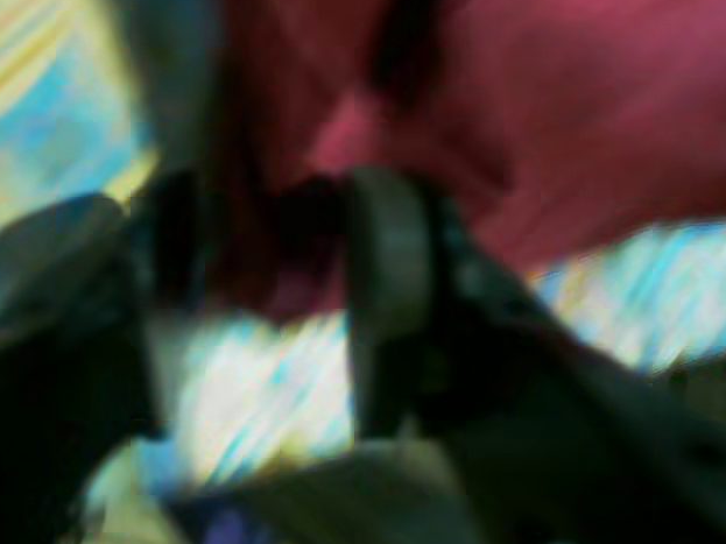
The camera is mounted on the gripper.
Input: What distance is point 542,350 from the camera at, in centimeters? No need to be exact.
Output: 8
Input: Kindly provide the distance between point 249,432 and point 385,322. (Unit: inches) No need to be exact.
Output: 4
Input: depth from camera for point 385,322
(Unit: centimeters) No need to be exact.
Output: 9
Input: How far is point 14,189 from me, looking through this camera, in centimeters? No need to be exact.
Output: 12
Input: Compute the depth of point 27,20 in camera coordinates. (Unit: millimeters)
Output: 115
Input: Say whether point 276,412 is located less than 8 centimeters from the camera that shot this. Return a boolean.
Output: false
